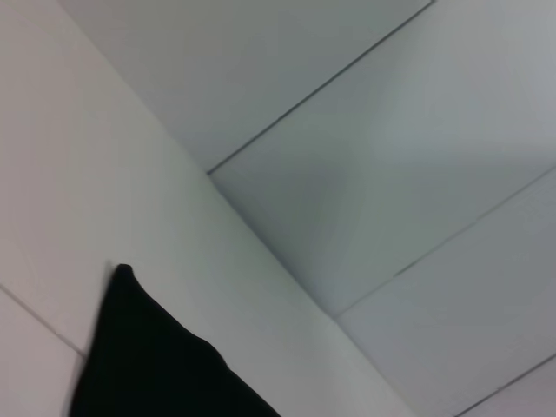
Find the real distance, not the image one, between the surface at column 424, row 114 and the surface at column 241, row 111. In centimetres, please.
Approximately 30.3 cm.

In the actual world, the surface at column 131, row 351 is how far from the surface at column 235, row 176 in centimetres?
Approximately 55.9 cm.

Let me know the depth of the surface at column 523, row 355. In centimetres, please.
Approximately 105.9 cm.

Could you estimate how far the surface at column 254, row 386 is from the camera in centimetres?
Approximately 49.2 cm.

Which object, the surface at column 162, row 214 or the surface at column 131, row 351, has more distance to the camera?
The surface at column 162, row 214.

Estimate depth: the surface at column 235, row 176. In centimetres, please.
Approximately 88.9 cm.

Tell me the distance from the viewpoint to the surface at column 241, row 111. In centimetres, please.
Approximately 85.2 cm.

